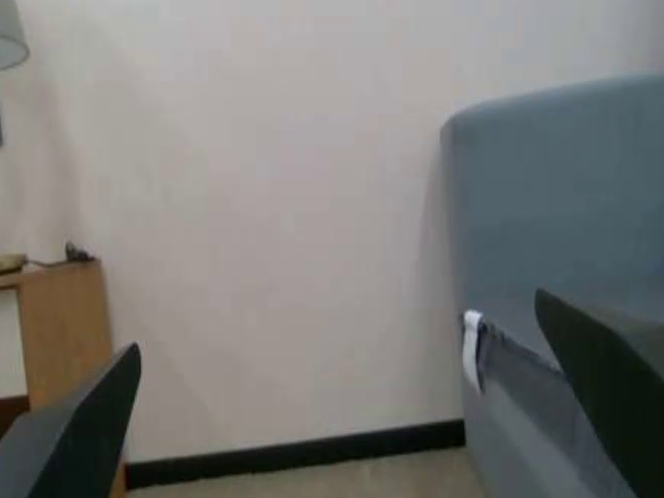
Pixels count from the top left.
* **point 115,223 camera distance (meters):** 1.135
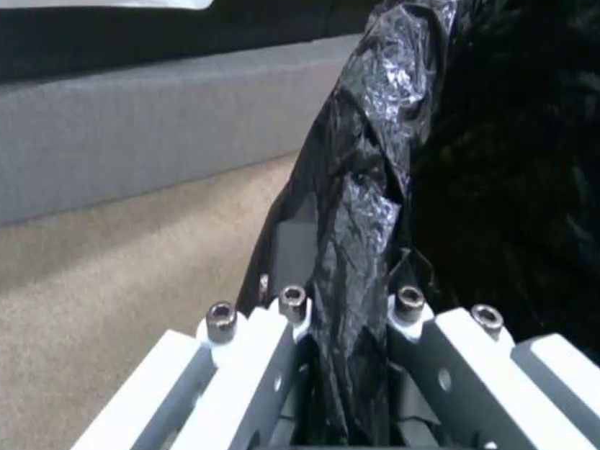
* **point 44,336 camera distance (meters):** 0.398
